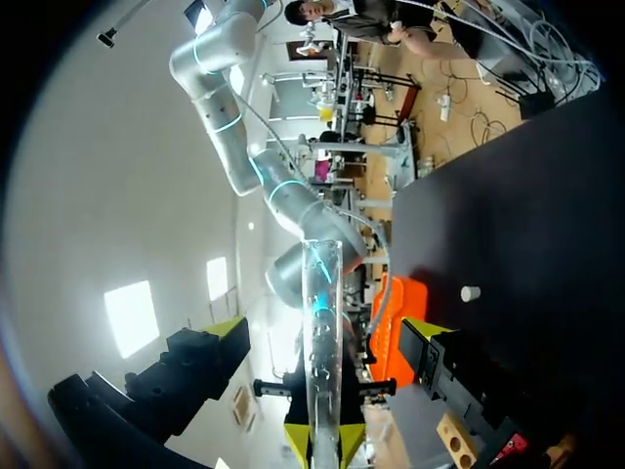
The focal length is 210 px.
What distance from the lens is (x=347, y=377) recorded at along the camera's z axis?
0.592ft

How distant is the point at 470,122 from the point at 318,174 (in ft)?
14.440

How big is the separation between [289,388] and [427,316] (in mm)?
340

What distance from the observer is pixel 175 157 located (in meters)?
1.819

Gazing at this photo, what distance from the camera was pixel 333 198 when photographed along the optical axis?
4683 millimetres

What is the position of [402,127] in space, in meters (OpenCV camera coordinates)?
(0.872, -1.283, 1.887)

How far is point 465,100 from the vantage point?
3.035 feet

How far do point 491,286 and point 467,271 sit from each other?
6.4 cm

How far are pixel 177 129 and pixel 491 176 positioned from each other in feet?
9.124

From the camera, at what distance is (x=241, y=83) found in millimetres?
3038

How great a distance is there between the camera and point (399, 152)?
81.67 inches

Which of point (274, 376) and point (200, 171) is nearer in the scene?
point (200, 171)

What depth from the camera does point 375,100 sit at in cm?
316.7

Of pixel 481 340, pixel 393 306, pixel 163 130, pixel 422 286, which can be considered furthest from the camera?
pixel 163 130

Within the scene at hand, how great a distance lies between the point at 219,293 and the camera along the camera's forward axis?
2.984 meters

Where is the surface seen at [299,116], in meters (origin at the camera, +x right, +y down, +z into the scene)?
(-0.682, -3.695, 5.146)

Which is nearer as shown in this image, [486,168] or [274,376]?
[486,168]
